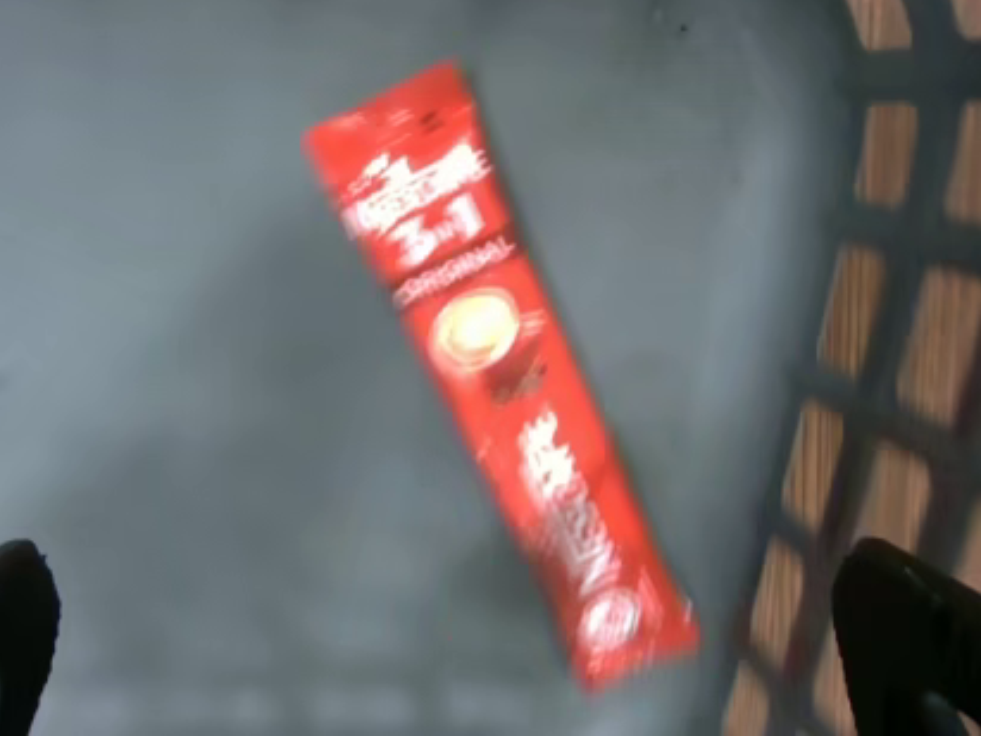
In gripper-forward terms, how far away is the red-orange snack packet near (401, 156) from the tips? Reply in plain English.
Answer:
Only counting the approach direction, the red-orange snack packet near (401, 156) is forward of the fingertip plane by 8.3 cm.
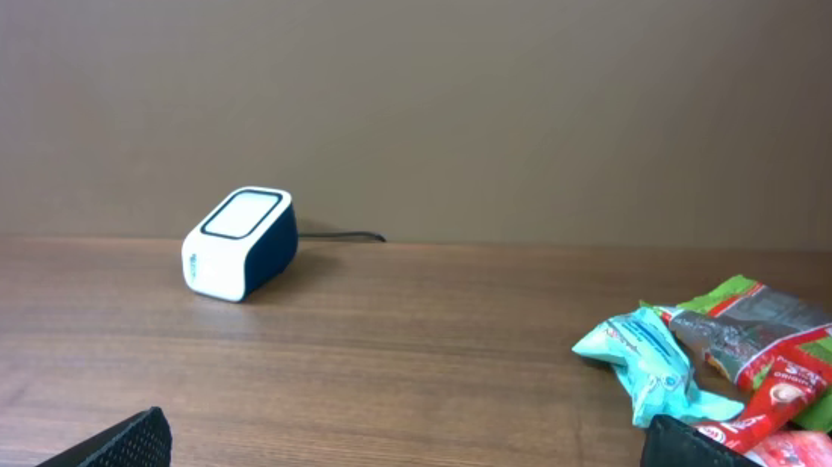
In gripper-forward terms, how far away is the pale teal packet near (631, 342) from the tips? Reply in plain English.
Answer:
Only counting the approach direction, the pale teal packet near (631, 342) is forward of the fingertip plane by 23.1 cm.
